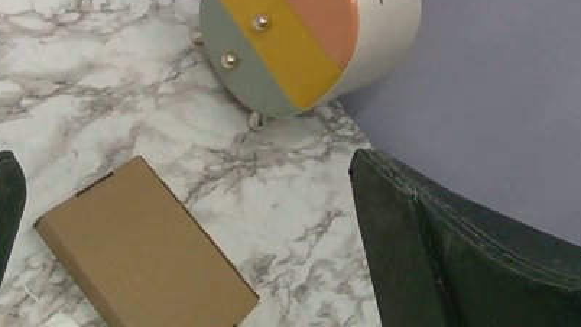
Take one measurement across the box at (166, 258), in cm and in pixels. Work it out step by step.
Real size ≈ 13.3 cm
Opposite edges: (100, 312), (202, 230)
Size in pixels = √((202 − 100)² + (312 − 230)²) = 131 px
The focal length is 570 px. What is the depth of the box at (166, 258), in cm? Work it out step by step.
Distance = focal length × real size ÷ size in pixels = 570 × 13.3 ÷ 131 = 57.9 cm
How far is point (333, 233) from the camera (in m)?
0.74
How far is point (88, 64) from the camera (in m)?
0.70
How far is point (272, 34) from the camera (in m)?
0.70
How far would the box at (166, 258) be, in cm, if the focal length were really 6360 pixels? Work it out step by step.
Distance = focal length × real size ÷ size in pixels = 6360 × 13.3 ÷ 131 = 645.7 cm
